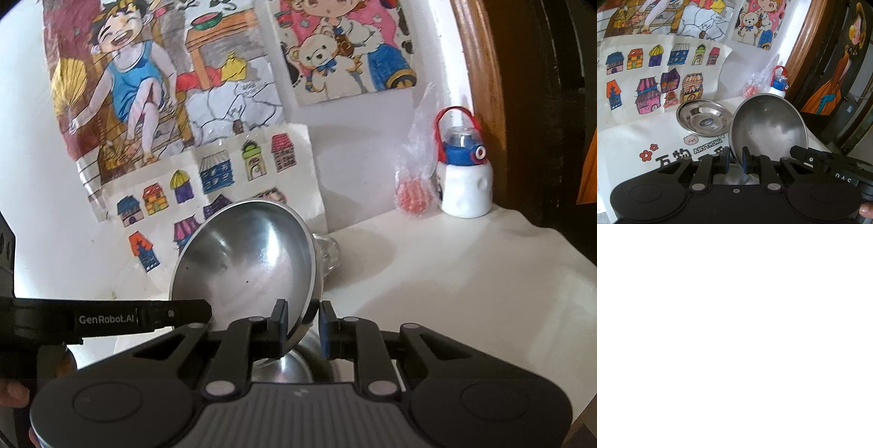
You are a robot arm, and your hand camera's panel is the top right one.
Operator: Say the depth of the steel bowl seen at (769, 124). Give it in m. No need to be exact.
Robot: 0.20 metres
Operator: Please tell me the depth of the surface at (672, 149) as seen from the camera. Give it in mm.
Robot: 280 millimetres
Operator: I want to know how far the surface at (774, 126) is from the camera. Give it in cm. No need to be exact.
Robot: 20 centimetres
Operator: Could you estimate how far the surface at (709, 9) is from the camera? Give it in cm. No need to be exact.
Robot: 24 centimetres
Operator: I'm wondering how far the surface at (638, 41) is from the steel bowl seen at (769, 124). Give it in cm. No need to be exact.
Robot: 32 centimetres
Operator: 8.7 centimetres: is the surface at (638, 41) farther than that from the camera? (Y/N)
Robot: Y
